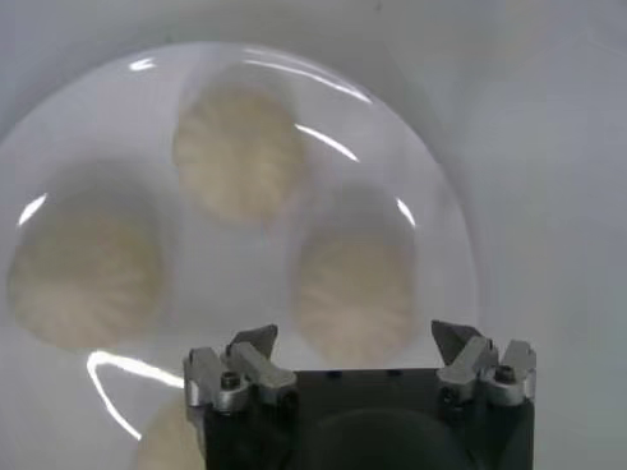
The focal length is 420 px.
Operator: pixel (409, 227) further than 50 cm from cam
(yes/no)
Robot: no
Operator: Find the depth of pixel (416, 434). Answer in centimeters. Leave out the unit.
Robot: 12.2
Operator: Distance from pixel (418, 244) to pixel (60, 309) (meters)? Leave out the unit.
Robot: 0.226
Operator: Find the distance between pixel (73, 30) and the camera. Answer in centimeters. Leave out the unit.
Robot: 29.3
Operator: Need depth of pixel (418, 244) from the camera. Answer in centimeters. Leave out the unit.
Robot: 27.9
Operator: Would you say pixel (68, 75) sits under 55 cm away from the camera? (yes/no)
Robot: yes
